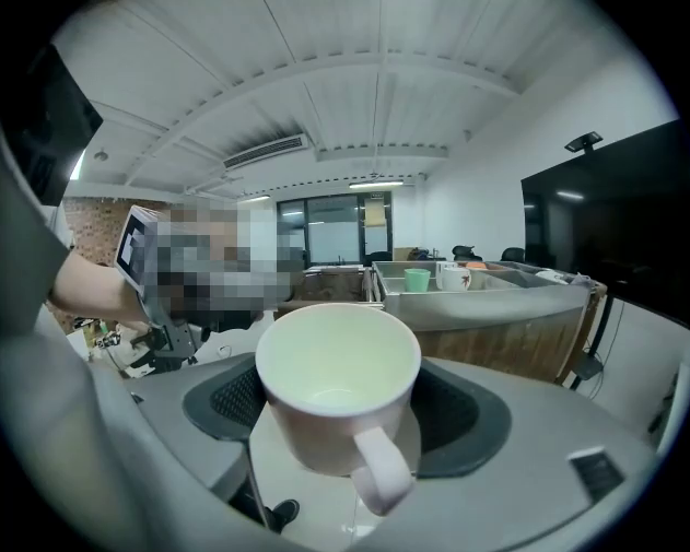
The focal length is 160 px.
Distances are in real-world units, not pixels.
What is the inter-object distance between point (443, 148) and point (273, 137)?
2916 mm

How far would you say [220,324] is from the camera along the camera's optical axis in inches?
6.25

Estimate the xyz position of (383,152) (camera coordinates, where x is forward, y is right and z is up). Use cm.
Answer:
(251.8, 69.2, 220.2)

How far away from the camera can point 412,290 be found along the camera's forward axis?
42.2 centimetres

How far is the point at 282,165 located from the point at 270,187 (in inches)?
63.13

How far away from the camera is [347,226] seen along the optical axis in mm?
4709

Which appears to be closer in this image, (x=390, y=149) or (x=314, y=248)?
(x=390, y=149)

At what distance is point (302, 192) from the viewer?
4445 mm

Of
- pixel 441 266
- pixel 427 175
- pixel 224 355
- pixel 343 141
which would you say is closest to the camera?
pixel 441 266

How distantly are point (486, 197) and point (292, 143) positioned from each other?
2.720 metres

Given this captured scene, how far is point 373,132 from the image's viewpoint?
209.3 cm

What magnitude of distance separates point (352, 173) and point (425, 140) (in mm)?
1960

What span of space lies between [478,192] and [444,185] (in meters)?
1.078

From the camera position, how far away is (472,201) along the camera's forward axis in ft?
6.564

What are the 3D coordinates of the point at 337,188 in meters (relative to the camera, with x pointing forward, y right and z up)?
(4.333, -0.208, 2.463)

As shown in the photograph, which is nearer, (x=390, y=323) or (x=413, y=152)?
(x=390, y=323)

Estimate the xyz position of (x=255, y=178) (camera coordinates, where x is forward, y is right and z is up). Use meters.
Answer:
(3.282, -2.103, 2.305)

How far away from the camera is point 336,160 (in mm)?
2643

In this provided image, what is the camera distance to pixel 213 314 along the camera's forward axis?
150mm

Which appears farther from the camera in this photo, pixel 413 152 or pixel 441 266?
pixel 413 152

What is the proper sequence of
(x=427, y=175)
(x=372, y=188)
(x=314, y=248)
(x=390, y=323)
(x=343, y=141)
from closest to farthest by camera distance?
(x=390, y=323) → (x=343, y=141) → (x=427, y=175) → (x=372, y=188) → (x=314, y=248)

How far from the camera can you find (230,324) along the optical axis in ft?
0.549

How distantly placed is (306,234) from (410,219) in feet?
9.914
